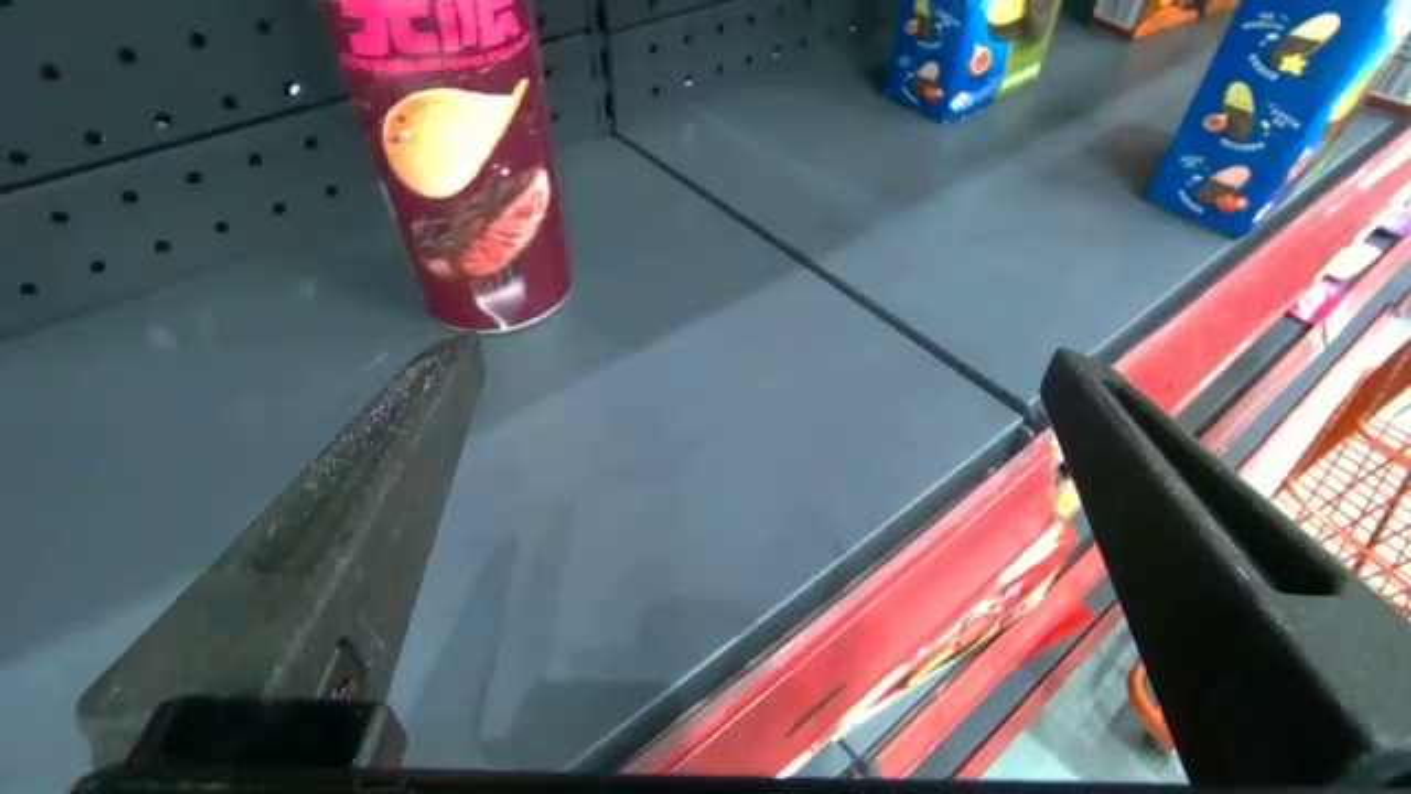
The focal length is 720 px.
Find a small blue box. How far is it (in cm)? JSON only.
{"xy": [1301, 54], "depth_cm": 25.9}
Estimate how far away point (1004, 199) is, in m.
0.318
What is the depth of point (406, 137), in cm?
20.9
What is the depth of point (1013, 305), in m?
0.268
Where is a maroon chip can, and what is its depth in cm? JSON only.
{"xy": [437, 56], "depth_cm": 19.3}
